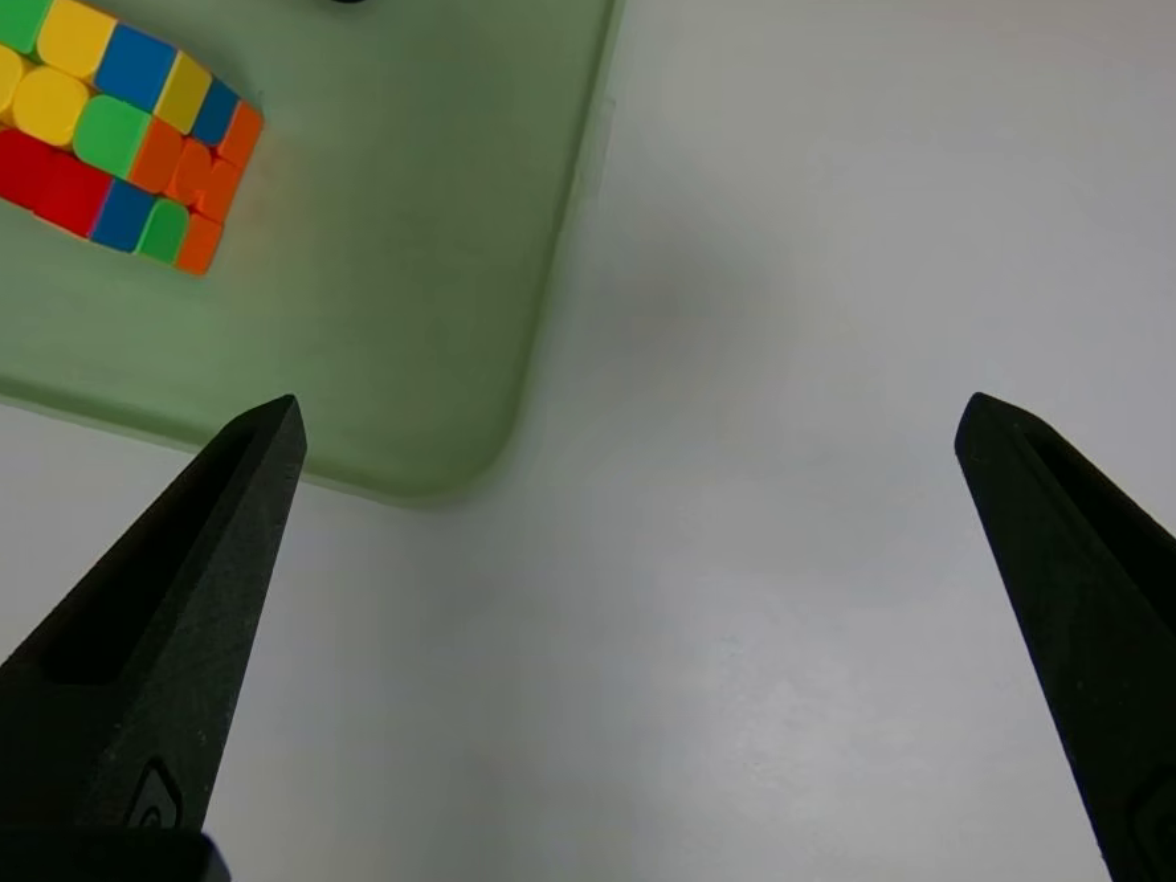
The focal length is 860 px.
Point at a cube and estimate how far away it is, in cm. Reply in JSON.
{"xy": [97, 123], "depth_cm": 22.0}
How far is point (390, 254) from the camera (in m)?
0.27
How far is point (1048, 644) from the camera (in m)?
0.10
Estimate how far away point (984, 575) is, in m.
0.26
